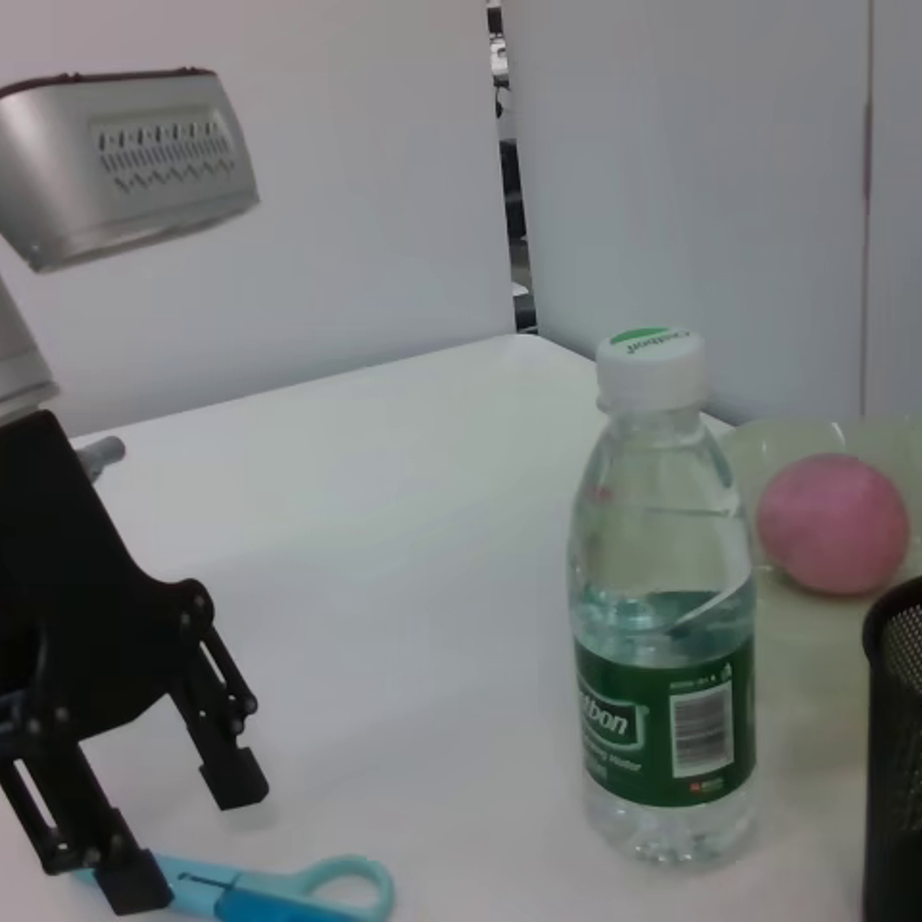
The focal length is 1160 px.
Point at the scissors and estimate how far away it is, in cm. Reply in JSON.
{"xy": [214, 892], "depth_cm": 39.5}
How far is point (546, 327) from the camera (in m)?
0.975
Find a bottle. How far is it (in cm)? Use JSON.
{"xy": [657, 577], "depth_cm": 35.3}
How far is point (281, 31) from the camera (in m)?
0.831
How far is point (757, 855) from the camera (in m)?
0.397
